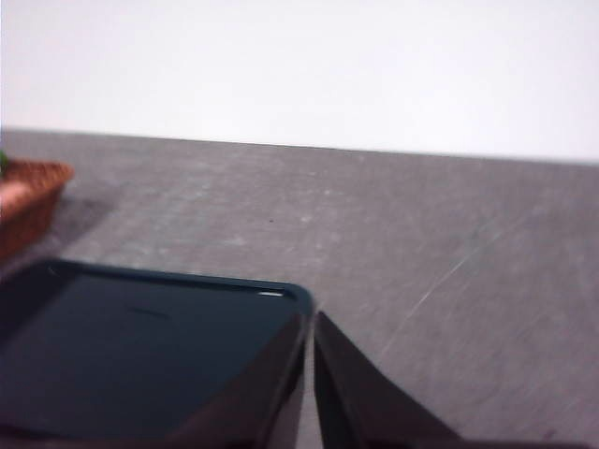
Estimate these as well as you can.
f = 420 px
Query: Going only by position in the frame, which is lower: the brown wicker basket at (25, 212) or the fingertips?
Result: the fingertips
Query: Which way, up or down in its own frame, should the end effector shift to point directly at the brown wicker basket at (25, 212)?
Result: down
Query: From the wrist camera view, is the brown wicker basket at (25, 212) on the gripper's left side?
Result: yes
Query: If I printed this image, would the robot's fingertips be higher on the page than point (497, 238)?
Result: no
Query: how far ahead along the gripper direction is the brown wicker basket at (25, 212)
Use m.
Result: about 0.267 metres
